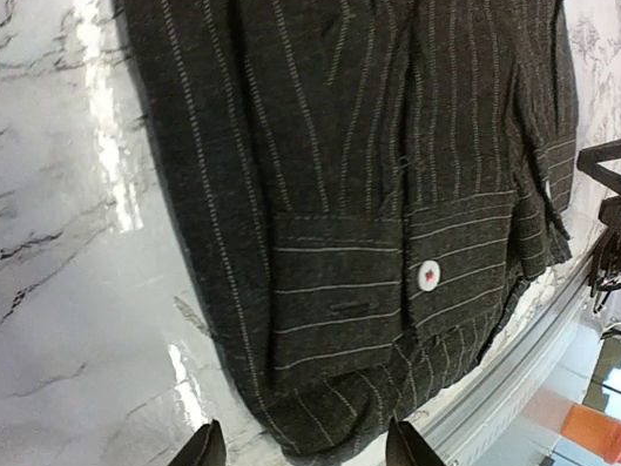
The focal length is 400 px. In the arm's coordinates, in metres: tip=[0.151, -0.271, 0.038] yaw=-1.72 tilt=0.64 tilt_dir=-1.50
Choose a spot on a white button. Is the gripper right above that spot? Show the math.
White button: at (429, 276)
Spot straight below the gripper: (263, 400)
Gap right in the image ≈ 0.069 m
Gap up in the image ≈ 0.023 m
Image right, in the arm's axes = (cos(yaw), sin(yaw)) = (cos(-1.72), sin(-1.72)) = (-0.149, -0.989)
Image up, in the arm's axes = (-sin(yaw), cos(yaw)) = (0.989, -0.149)
Move = gap right × image right + gap up × image up = 0.069 × (-0.149, -0.989) + 0.023 × (0.989, -0.149) = (0.012, -0.072) m
Goal = tip + move = (0.151, -0.271) + (0.012, -0.072) = (0.163, -0.343) m
Distance to move = √(0.012² + (-0.072)²) = 0.073 m
Lined up (within 0.02 m)? 0.073 ≥ 0.02, so no
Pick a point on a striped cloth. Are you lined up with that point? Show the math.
Striped cloth: at (360, 106)
Spot straight below the gripper: (263, 400)
Gap right in the image ≈ 0.035 m
Gap up in the image ≈ 0.081 m
Image right, in the arm's axes = (cos(yaw), sin(yaw)) = (cos(-1.72), sin(-1.72)) = (-0.149, -0.989)
Image up, in the arm's axes = (-sin(yaw), cos(yaw)) = (0.989, -0.149)
Move = gap right × image right + gap up × image up = 0.035 × (-0.149, -0.989) + 0.081 × (0.989, -0.149) = (0.075, -0.047) m
Goal = tip + move = (0.151, -0.271) + (0.075, -0.047) = (0.226, -0.318) m
Distance to move = √(0.075² + (-0.047)²) = 0.089 m
Lined up (within 0.02 m)? 0.089 ≥ 0.02, so no
